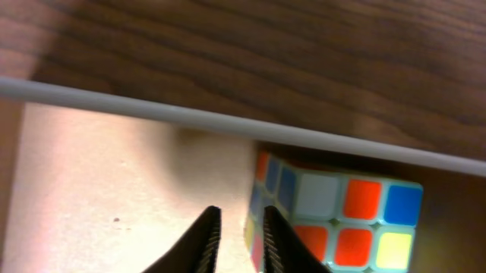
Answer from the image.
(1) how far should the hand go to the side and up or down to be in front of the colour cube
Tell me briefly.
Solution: Centering the claw on the colour cube means moving it 4.4cm right and 0.4cm up.
